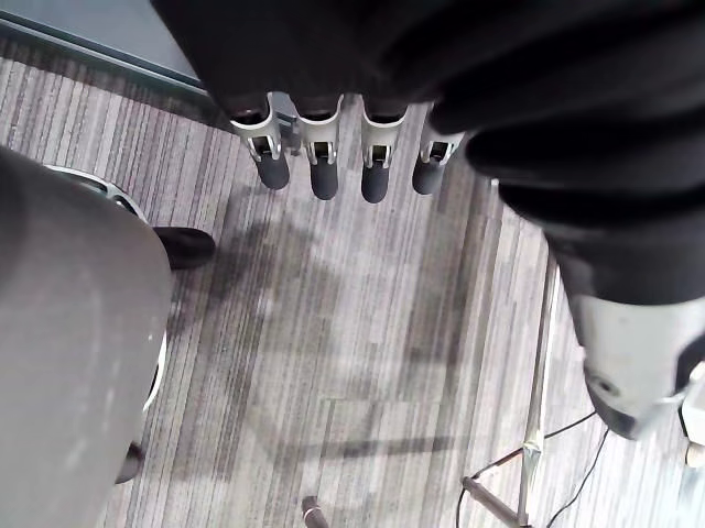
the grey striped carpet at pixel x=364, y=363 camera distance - 26 inches
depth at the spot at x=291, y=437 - 24 inches
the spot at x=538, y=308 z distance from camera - 34 inches
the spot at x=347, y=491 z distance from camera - 26 inches
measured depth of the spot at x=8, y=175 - 5 inches
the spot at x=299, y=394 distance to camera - 24 inches
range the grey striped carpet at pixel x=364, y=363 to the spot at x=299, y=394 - 5 inches
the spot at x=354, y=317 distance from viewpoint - 26 inches
